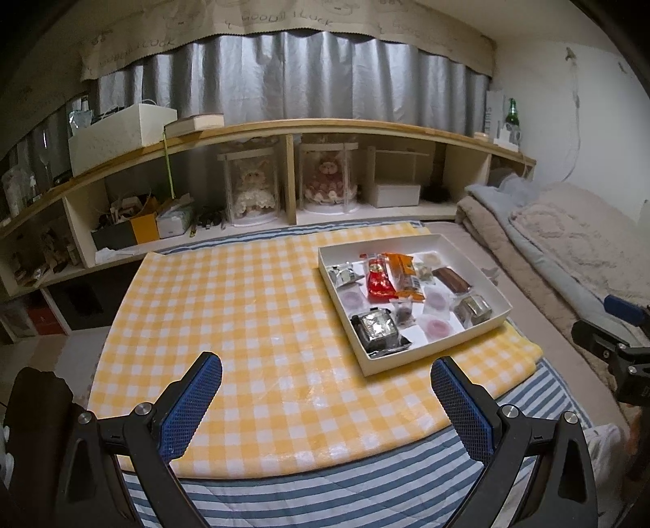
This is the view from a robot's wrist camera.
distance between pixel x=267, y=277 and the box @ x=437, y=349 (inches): 13.4
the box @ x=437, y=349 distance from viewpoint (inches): 14.2
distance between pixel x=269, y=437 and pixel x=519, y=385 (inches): 15.2
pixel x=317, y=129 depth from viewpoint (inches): 21.2
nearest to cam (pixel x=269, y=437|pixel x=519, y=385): pixel x=269, y=437
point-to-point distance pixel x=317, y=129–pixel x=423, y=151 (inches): 21.7
